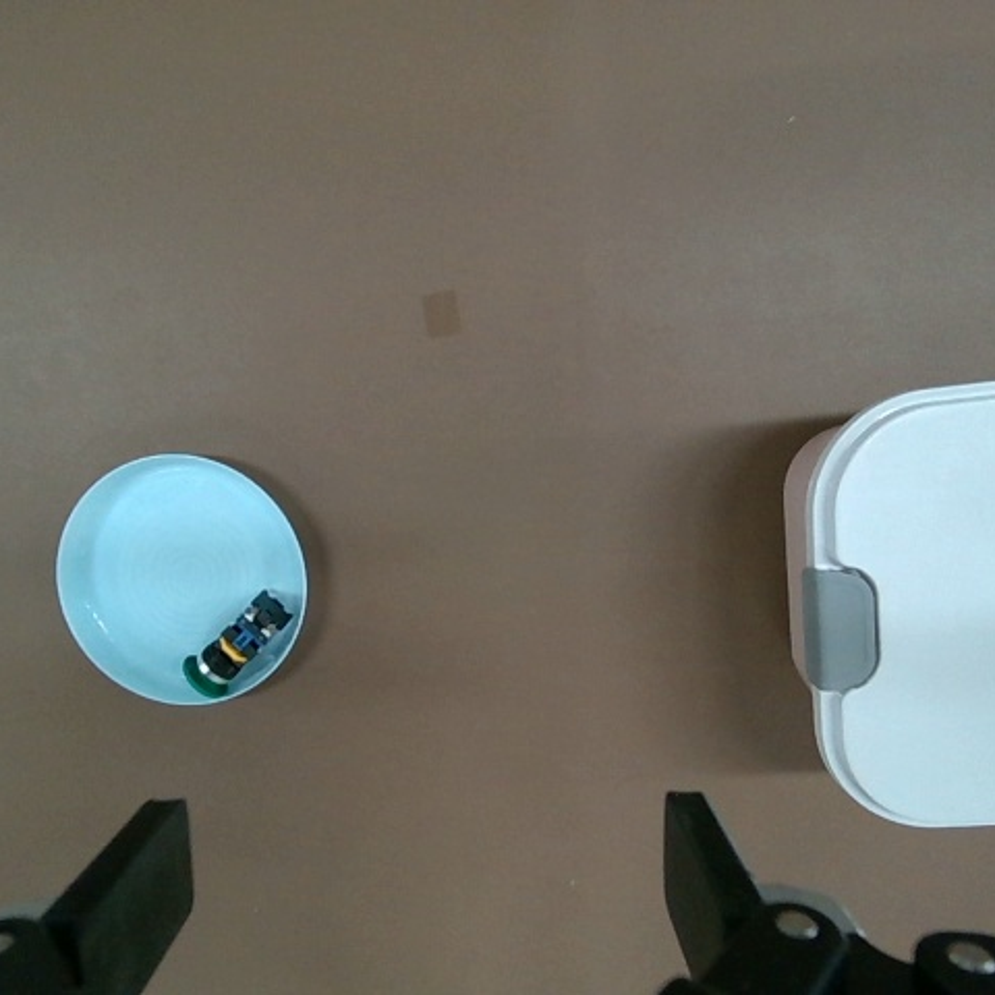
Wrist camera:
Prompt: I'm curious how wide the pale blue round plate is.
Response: 18.4 cm.

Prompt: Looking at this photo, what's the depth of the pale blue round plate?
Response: 59.0 cm.

